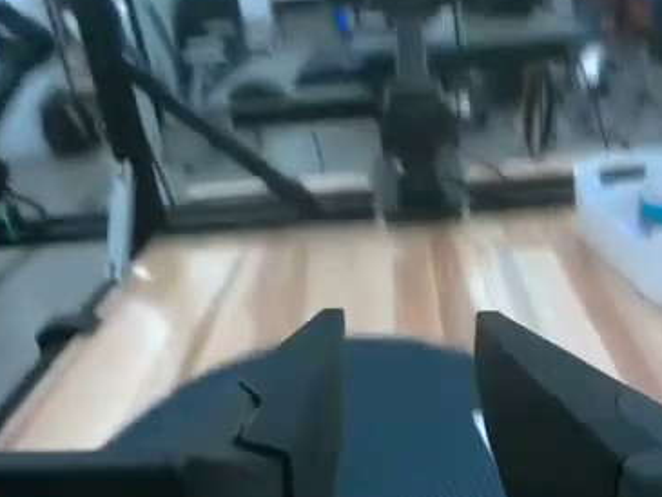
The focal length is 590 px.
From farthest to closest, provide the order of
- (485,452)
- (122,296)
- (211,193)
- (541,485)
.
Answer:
(211,193), (122,296), (485,452), (541,485)

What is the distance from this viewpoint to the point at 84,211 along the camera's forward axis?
85.2 cm

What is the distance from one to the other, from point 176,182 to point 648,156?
0.583 m

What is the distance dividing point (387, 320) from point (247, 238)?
0.270 metres

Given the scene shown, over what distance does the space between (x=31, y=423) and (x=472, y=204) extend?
53.1 cm

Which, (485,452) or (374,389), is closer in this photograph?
(485,452)

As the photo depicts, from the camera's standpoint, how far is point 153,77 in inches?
27.35

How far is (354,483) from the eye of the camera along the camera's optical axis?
39.0 cm

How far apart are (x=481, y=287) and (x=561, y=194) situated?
229 mm

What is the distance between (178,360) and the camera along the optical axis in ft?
1.771

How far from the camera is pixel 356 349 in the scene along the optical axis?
20.54 inches

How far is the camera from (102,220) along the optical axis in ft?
2.695

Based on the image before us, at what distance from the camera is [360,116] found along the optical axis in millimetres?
1178

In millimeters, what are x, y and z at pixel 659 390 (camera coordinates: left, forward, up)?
(-245, 431, -106)

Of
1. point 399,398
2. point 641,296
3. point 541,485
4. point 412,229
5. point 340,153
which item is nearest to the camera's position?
point 541,485

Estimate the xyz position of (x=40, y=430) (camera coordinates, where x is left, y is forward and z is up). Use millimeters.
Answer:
(229, 479, -144)

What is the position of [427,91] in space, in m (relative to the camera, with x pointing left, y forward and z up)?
(-0.115, 0.695, 0.187)

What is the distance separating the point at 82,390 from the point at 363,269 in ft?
0.986

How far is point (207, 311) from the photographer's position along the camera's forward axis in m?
0.613

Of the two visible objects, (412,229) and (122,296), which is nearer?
(122,296)

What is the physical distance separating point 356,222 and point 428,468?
41.5 cm

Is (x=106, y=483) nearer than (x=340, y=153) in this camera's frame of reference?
Yes

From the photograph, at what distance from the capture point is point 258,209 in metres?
0.790
